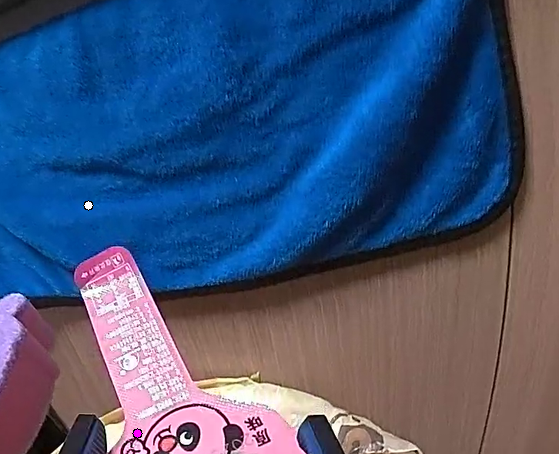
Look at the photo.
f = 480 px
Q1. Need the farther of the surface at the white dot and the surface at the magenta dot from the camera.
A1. That would be the surface at the white dot.

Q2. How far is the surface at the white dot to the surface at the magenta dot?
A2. Straight line: 18 centimetres.

